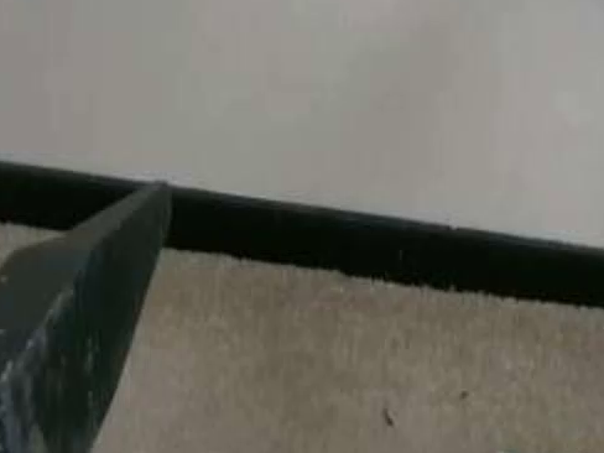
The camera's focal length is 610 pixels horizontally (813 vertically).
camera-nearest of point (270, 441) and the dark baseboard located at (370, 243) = point (270, 441)
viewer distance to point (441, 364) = 51 cm
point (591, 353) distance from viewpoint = 53 cm
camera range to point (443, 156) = 54 cm
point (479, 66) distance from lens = 50 cm
